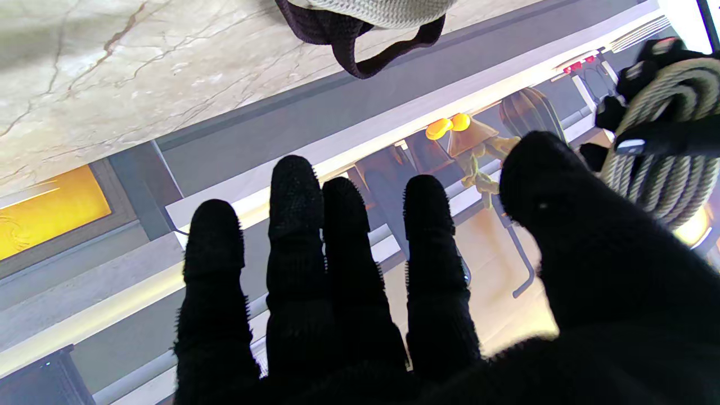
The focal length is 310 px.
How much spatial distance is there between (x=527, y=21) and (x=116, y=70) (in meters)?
0.73

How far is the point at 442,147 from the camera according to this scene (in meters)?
0.52

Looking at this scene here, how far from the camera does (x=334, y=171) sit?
45.2cm

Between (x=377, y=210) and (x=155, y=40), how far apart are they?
0.33 metres

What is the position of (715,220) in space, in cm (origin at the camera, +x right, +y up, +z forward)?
(84.0, -4.2, 70.7)

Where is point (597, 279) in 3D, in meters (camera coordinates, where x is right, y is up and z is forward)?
(0.043, -0.014, 0.055)

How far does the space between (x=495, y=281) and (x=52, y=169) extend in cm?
60.3

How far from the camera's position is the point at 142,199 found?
0.38 m

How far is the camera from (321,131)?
460mm

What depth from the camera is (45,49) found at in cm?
17.4

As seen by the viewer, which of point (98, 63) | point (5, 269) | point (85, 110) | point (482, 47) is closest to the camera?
point (98, 63)

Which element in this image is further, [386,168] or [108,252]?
[386,168]

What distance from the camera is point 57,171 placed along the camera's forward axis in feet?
1.12

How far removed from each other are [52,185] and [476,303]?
0.58 metres

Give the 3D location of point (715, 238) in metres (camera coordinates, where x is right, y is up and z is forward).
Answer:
(0.835, -0.085, 0.703)

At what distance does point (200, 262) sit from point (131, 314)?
1.112ft

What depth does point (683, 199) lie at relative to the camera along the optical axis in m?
0.23

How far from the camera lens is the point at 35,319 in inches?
12.61

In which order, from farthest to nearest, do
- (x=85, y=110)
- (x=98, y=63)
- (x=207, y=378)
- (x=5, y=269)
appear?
(x=5, y=269) → (x=85, y=110) → (x=98, y=63) → (x=207, y=378)

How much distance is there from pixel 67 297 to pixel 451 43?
67.1 cm

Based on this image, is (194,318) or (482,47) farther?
(482,47)

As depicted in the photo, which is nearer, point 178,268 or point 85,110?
point 85,110

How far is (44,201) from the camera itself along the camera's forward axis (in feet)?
1.13
